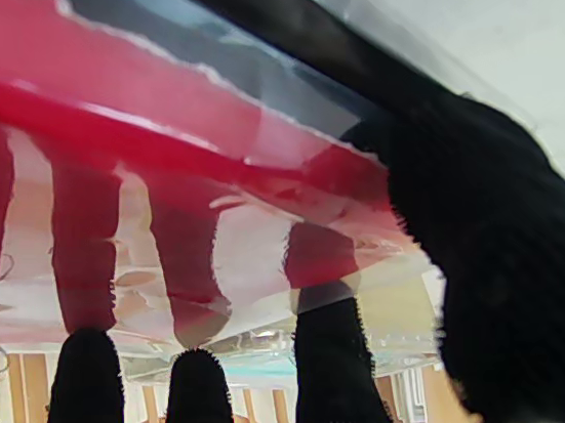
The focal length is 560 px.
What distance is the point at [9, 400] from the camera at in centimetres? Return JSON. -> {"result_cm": 36.3}
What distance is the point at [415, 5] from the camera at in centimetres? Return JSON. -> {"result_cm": 13.7}
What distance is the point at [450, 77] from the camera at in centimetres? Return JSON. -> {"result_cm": 16.9}
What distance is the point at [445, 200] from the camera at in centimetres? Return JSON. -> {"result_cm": 7.7}
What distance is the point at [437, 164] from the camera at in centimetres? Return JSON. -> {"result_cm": 8.1}
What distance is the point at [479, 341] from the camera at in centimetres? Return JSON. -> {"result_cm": 6.6}
